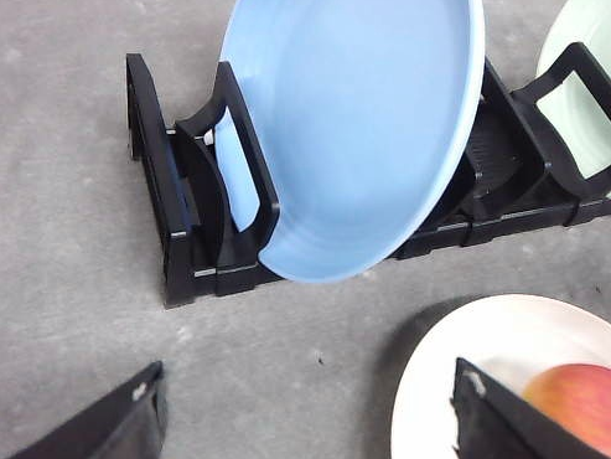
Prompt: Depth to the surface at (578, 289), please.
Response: About 404 millimeters.

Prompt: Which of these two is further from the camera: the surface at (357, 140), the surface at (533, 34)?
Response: The surface at (533, 34).

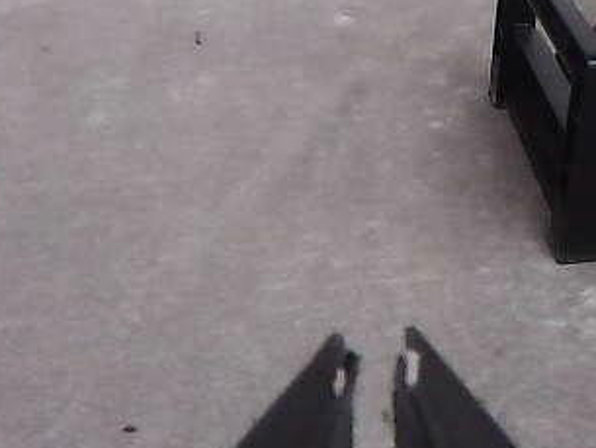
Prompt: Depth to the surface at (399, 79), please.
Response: About 418 millimeters.

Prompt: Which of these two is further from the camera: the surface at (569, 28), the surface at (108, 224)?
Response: The surface at (108, 224).

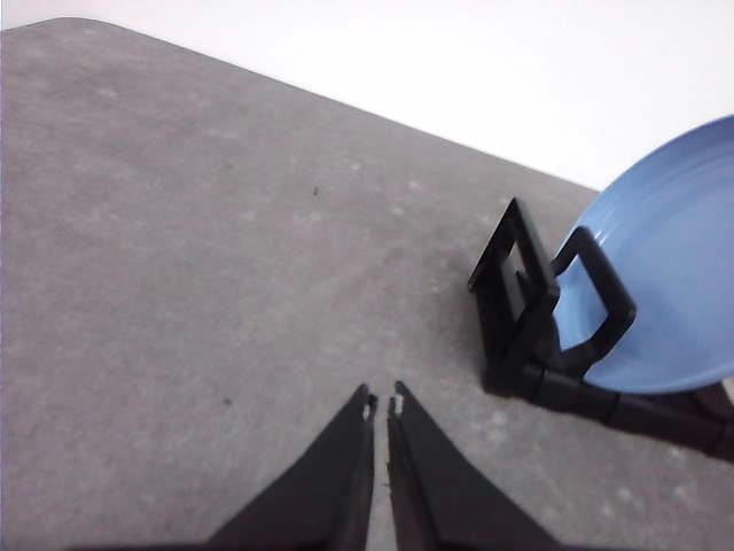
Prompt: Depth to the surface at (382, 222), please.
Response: About 456 millimeters.

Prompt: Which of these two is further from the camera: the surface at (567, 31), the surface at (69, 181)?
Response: The surface at (567, 31).

